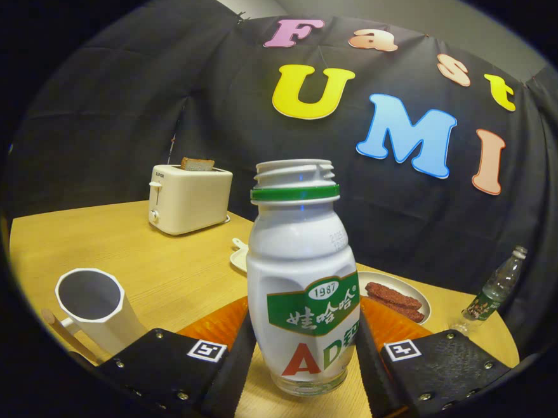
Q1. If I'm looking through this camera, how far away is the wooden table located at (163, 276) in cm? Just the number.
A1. 33.2

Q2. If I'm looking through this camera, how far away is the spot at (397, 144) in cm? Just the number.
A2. 64.9

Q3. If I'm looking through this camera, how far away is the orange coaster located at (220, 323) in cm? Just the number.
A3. 9.5

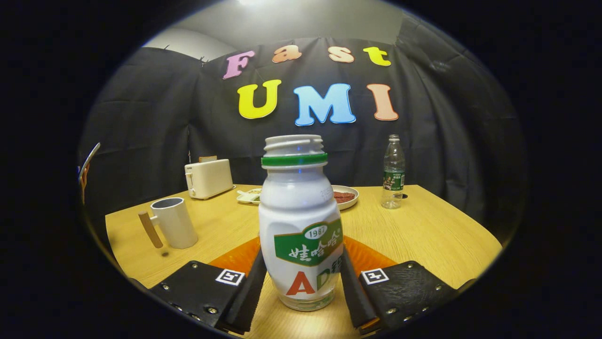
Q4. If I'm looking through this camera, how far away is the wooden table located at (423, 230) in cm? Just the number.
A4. 23.4

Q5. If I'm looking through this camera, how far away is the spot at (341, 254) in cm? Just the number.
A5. 10.0

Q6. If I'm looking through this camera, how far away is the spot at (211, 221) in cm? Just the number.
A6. 37.6

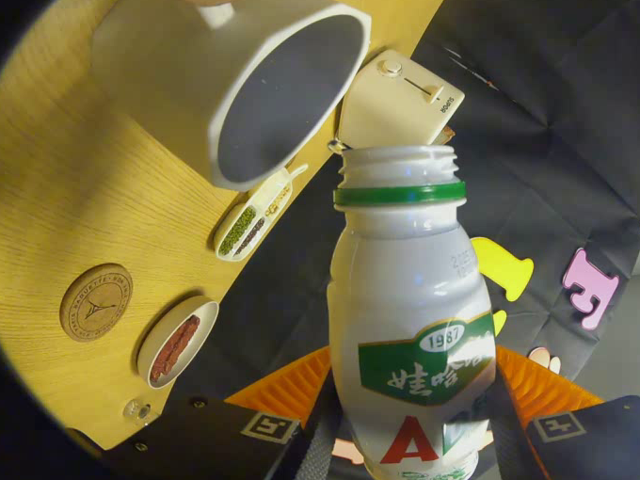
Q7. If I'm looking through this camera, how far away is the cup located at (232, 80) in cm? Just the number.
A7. 9.1

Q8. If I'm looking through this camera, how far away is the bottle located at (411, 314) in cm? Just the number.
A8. 8.0

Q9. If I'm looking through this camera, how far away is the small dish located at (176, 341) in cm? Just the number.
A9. 41.5

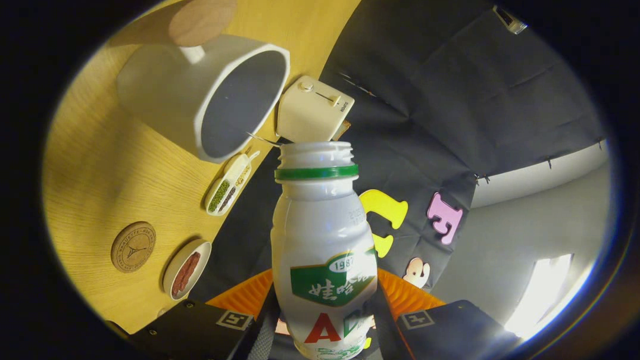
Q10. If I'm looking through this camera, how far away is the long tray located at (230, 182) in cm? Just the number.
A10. 48.3

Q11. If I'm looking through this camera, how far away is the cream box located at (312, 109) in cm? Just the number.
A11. 58.9

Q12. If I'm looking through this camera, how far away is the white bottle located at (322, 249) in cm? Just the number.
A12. 8.0

